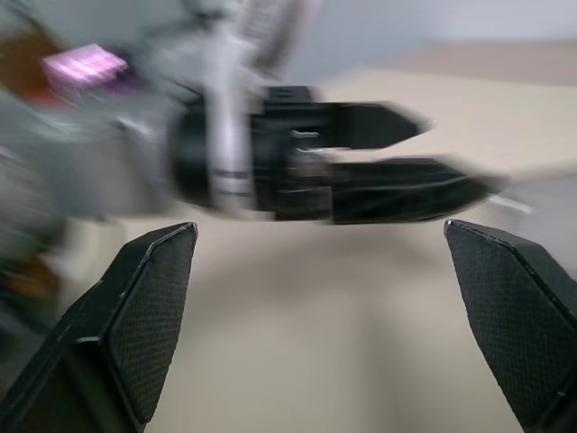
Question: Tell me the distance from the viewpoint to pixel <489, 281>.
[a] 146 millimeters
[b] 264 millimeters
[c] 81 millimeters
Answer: [c]

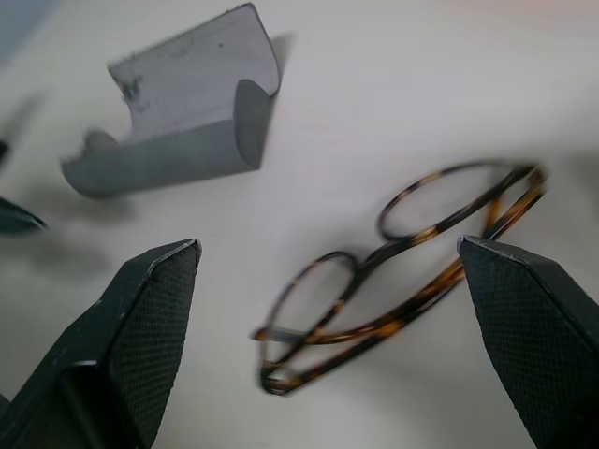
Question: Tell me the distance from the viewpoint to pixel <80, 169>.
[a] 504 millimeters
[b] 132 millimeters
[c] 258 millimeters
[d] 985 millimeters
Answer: [c]

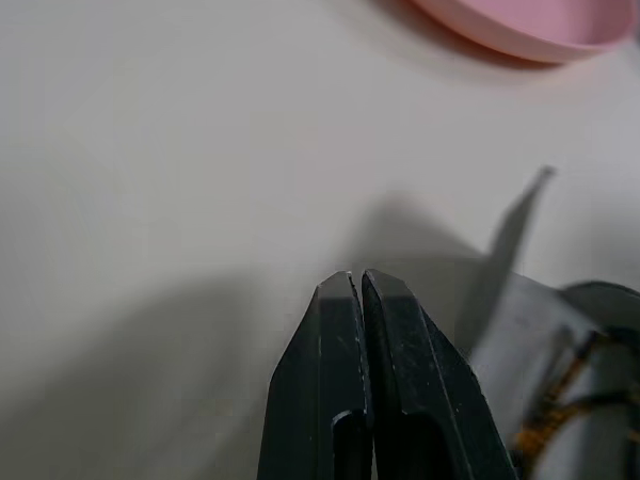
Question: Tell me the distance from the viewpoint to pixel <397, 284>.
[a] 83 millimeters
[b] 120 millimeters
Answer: [a]

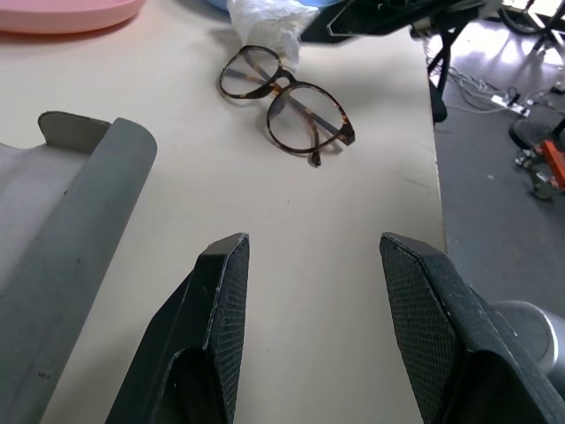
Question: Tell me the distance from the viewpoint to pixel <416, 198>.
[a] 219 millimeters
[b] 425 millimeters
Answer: [a]

